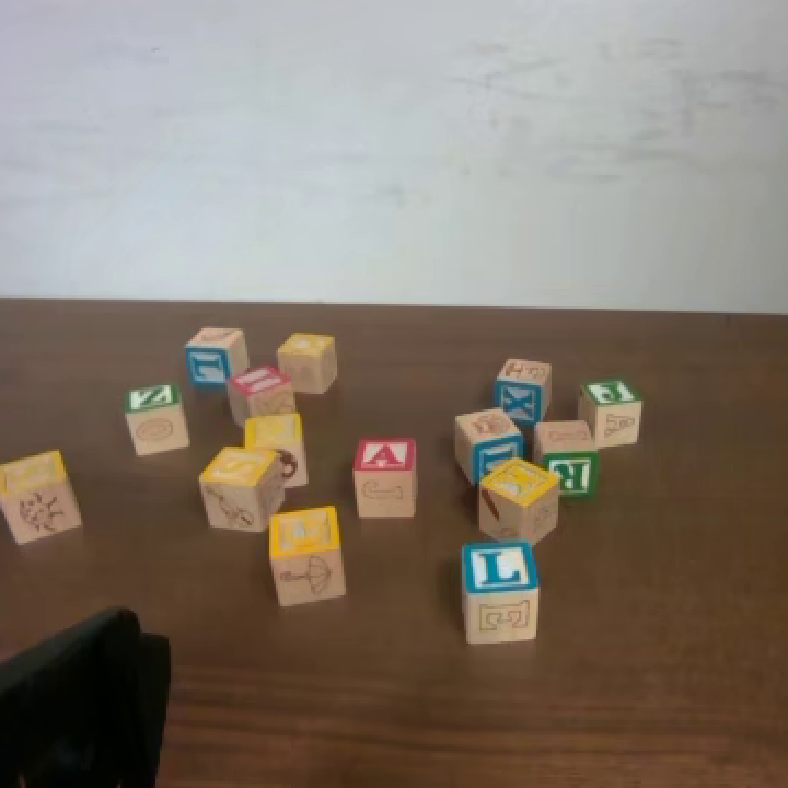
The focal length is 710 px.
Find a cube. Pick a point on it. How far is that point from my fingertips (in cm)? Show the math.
Where the fingertips would meet: at (493, 652), depth ≈ 9.5 cm
Cube: at (384, 473), depth ≈ 36.8 cm
Forward = object depth − fingertip depth = 36.8 − 9.5 = 27.3 cm
Right of the fingertips ≈ -5.7 cm
Down from the fingertips ≈ 0.8 cm
Distance = √(forward² + right² + down²) = √(27.3² + (-5.7)² + 0.8²) = 27.9 cm
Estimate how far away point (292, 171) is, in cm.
58.5
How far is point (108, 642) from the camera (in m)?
0.08
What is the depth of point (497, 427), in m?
0.40
